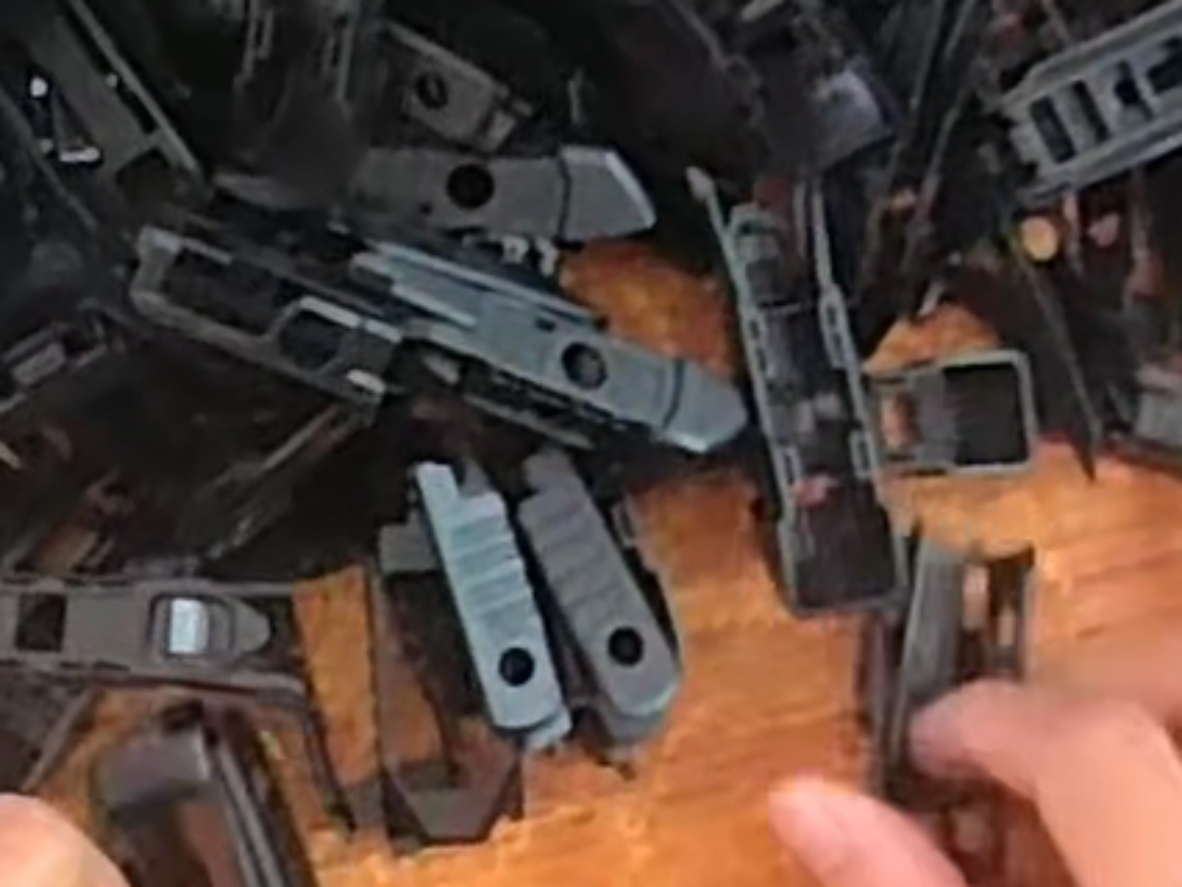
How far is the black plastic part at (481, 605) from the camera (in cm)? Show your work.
Edge pixels: (450, 465), (542, 748)
Actual size ≈ 4.4 cm
Size in the image = √((542 − 450)² + (748 − 465)²) = 298 px
Focal length ≈ 1890 px
Depth = focal length × actual size ÷ size in the image = 1890 × 4.4 ÷ 298 = 27.9 cm
